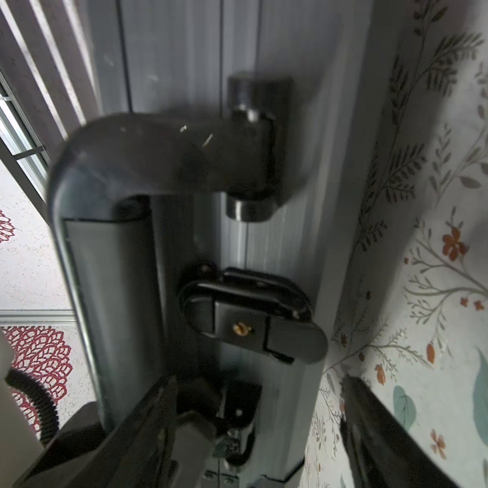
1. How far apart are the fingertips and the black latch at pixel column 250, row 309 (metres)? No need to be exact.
0.03 metres
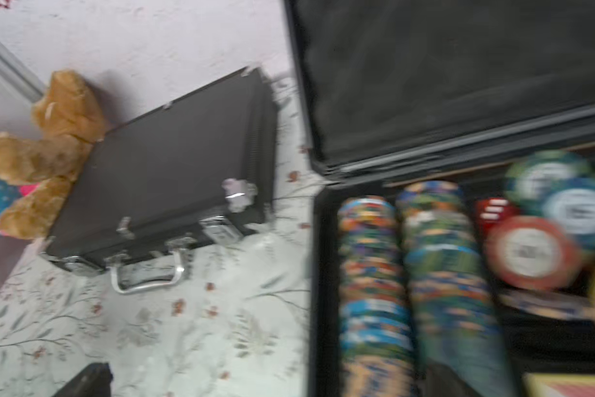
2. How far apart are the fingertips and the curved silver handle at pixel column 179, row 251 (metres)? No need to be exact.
0.27 metres
